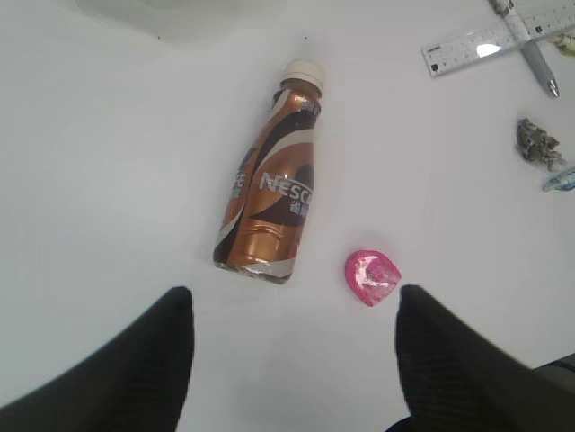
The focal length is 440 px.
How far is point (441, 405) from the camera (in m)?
0.090
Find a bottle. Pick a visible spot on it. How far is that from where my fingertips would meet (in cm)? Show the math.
Where the fingertips would meet: at (296, 317), depth ≈ 12.0 cm
Bottle: at (272, 191), depth ≈ 29.5 cm
Forward = object depth − fingertip depth = 29.5 − 12.0 = 17.5 cm
Right of the fingertips ≈ -1.3 cm
Down from the fingertips ≈ -3.8 cm
Straight-line distance = √(forward² + right² + down²) = √(17.5² + (-1.3)² + (-3.8)²) = 18.0 cm
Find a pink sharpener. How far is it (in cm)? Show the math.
Location: (372, 274)
Edges: (353, 253), (388, 294)
Span in the image = √((388 − 353)² + (294 − 253)²) = 54 px
Actual span ≈ 4.1 cm
Depth = focal length × actual span ÷ span in the image = 440 × 4.1 ÷ 54 = 33.4 cm
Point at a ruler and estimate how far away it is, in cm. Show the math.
Location: (465, 49)
Edges: (496, 22), (507, 52)
Span in the image = √((507 − 496)² + (52 − 22)²) = 32 px
Actual span ≈ 2.9 cm
Depth = focal length × actual span ÷ span in the image = 440 × 2.9 ÷ 32 = 39.9 cm
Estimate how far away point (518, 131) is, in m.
0.388
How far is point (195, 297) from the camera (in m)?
0.335
